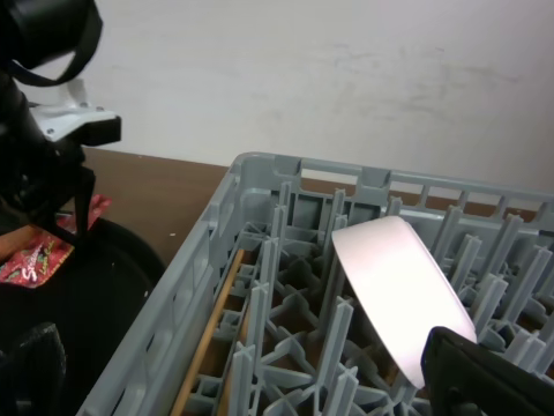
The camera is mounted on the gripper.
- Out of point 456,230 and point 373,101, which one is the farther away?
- point 373,101
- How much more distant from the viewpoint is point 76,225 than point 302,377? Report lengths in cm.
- 6.3 centimeters
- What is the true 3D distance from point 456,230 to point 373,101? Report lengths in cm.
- 24.5 centimeters
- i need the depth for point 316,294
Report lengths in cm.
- 35.0 centimeters
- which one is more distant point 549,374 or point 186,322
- point 549,374
